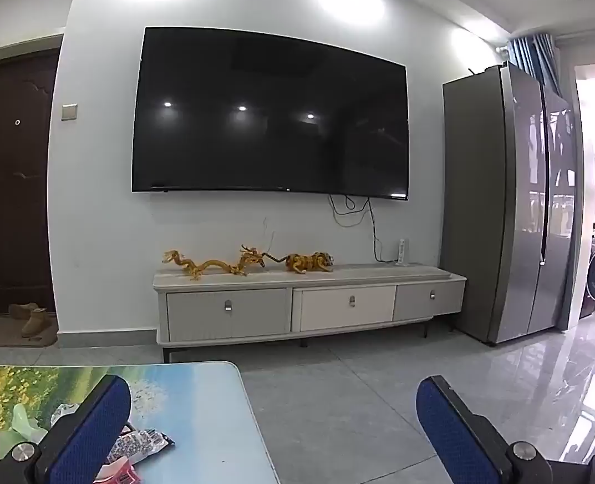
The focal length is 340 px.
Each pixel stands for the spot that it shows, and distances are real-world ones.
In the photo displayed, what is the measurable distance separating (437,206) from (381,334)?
95.5 cm

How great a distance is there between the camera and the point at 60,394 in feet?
1.421

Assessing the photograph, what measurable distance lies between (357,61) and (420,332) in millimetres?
1712

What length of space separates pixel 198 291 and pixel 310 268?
610 millimetres

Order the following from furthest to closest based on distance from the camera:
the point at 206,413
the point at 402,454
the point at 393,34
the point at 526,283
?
1. the point at 393,34
2. the point at 526,283
3. the point at 402,454
4. the point at 206,413

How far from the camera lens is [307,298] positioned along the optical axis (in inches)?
64.53

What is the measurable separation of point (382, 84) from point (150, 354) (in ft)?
6.611

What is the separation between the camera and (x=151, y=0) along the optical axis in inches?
56.56

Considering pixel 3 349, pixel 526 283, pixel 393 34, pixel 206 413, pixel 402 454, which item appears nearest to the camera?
pixel 206 413

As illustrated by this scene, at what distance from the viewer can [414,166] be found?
2110 mm

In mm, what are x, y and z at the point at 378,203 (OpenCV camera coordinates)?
(493, -240, 2040)

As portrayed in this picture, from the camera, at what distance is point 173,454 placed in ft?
1.162

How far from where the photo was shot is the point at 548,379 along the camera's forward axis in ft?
4.462

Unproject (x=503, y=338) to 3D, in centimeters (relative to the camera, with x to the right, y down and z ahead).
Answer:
(129.2, 55.6, 178.2)

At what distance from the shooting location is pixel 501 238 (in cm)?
175.8

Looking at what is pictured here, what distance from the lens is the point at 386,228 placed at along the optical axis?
208.3 centimetres

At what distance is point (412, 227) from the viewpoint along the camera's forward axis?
84.96 inches

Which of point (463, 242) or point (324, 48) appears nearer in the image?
point (324, 48)

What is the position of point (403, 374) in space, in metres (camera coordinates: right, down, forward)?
(0.526, 0.625, 1.509)

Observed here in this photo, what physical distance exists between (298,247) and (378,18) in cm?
165.4

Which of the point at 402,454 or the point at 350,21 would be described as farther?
the point at 350,21

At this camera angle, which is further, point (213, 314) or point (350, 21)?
point (350, 21)

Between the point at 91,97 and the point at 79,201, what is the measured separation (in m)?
0.552
